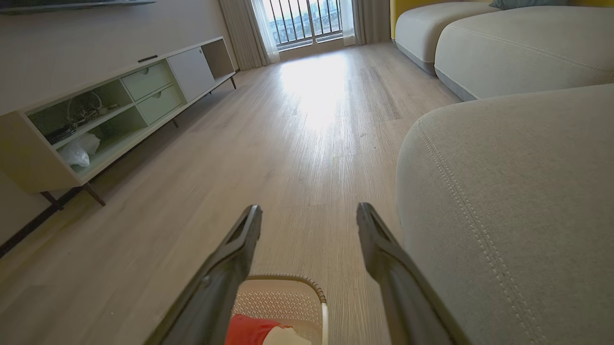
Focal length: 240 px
(1) Any idea how far point (540, 150) is from point (440, 67), in millimetres?
Solution: 1312 millimetres.
(2) Give me the depth of point (309, 149). Give it in millimetres.
Solution: 1140 millimetres.
(3) Determine whether point (298, 54) is positioned farther from the camera than point (540, 150). Answer yes or no.
Solution: Yes.
(4) Does the camera see point (525, 237) from a shorter distance than point (77, 207)? Answer yes or no.
Solution: Yes.
(5) Point (68, 136) closer than 600 millimetres to the lens? Answer yes or no.
Solution: No.
